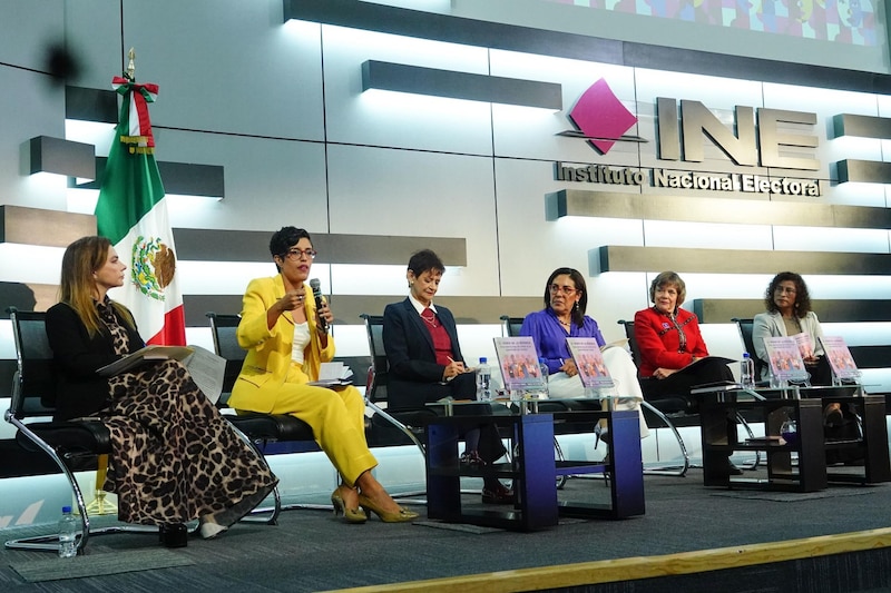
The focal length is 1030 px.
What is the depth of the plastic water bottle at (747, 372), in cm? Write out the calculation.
Endpoints: (746, 352), (747, 388)
Physical size: about 17.4 cm
Size in the image = sqrt((747 - 746)^2 + (388 - 352)^2) = 36 px
Distance = focal length * physical size / size in the image = 1030 * 17.4 / 36 = 497.8 cm
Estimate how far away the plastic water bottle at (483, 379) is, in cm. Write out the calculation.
Endpoints: (483, 357), (484, 401)
Physical size: about 17.1 cm
Size in the image = sqrt((484 - 483)^2 + (401 - 357)^2) = 44 px
Distance = focal length * physical size / size in the image = 1030 * 17.1 / 44 = 400.3 cm
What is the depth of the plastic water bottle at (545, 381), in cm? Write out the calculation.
Endpoints: (541, 359), (542, 398)
Physical size: about 15.4 cm
Size in the image = sqrt((542 - 541)^2 + (398 - 359)^2) = 39 px
Distance = focal length * physical size / size in the image = 1030 * 15.4 / 39 = 406.7 cm
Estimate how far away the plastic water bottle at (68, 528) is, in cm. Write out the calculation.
Endpoints: (67, 505), (67, 558)
Physical size: about 17.1 cm
Size in the image = 558 - 505 = 53 px
Distance = focal length * physical size / size in the image = 1030 * 17.1 / 53 = 332.3 cm
